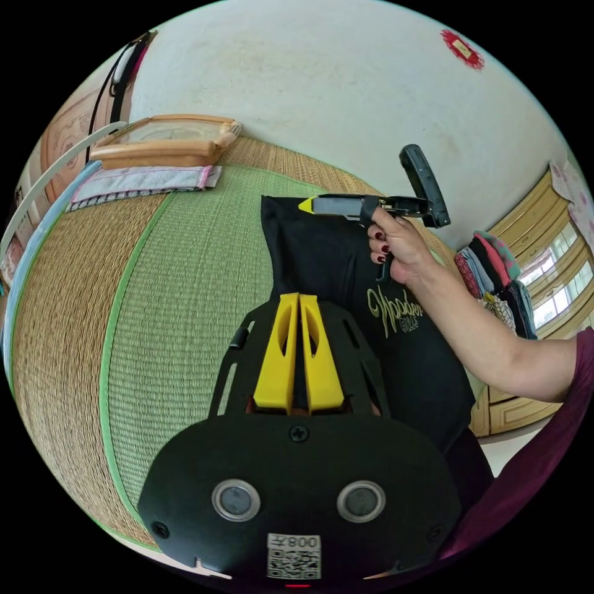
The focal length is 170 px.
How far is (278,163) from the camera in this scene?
0.446 metres

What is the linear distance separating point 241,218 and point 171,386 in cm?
27.9

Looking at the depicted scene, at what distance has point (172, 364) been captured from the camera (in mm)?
153

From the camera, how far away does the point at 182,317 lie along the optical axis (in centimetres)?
17.8

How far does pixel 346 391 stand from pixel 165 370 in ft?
0.614

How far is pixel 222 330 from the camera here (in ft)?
0.638

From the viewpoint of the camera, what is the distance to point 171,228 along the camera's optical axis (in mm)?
213

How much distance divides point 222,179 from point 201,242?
0.198m

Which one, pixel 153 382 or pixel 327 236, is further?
pixel 327 236

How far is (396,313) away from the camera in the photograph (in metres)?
0.342

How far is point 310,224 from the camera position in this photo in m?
0.344

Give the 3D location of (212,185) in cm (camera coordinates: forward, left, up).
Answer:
(27.2, 17.2, 23.0)

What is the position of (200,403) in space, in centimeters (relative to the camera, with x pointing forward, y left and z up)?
(14.8, 10.5, -10.6)

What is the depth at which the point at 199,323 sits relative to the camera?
0.185m

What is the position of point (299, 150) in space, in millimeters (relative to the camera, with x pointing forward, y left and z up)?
(563, 4, 637)

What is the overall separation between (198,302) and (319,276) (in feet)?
0.624

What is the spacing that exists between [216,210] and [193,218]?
0.045 meters

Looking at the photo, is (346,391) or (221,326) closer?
(346,391)

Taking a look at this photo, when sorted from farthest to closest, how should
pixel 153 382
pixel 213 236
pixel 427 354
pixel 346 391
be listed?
pixel 427 354, pixel 213 236, pixel 153 382, pixel 346 391

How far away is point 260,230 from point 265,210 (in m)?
0.048

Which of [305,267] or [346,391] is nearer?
[346,391]

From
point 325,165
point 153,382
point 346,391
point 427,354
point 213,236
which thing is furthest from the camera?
point 325,165

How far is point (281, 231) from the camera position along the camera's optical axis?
298mm
